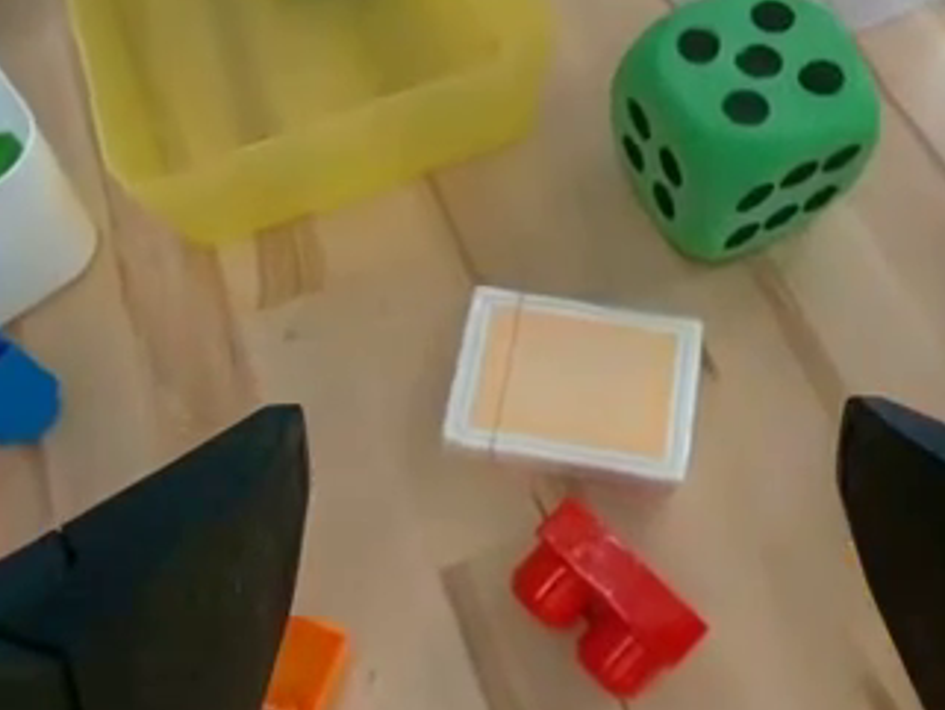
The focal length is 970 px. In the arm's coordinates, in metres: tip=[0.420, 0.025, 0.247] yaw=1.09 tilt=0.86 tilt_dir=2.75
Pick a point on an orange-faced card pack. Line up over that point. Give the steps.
Orange-faced card pack: pixel (572, 384)
Spot straight below the gripper: (606, 687)
Offset right in the picture ≈ -0.009 m
Offset up in the picture ≈ 0.107 m
Picture right, in the arm's axes = (cos(yaw), sin(yaw)) = (cos(1.09), sin(1.09)) = (0.462, 0.887)
Picture up, in the arm's axes = (-sin(yaw), cos(yaw)) = (-0.887, 0.462)
Move = offset right · picture right + offset up · picture up = -0.009 · (0.462, 0.887) + 0.107 · (-0.887, 0.462) = (-0.099, 0.041) m
Target = tip + move = (0.420, 0.025) + (-0.099, 0.041) = (0.321, 0.066) m
Length of the move = √((-0.099)² + 0.041²) = 0.107 m
Lined up before the move (within 0.02 m)? 0.107 ≥ 0.02, so no
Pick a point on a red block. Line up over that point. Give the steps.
Red block: pixel (604, 593)
Spot straight below the gripper: (606, 687)
Offset right in the picture ≈ 0.000 m
Offset up in the picture ≈ 0.027 m
Picture right, in the arm's axes = (cos(yaw), sin(yaw)) = (cos(1.09), sin(1.09)) = (0.462, 0.887)
Picture up, in the arm's axes = (-sin(yaw), cos(yaw)) = (-0.887, 0.462)
Move = offset right · picture right + offset up · picture up = 0.000 · (0.462, 0.887) + 0.027 · (-0.887, 0.462) = (-0.024, 0.012) m
Target = tip + move = (0.420, 0.025) + (-0.024, 0.012) = (0.396, 0.037) m
Length of the move = √((-0.024)² + 0.012²) = 0.027 m
Lined up before the move (within 0.02 m)? 0.027 ≥ 0.02, so no
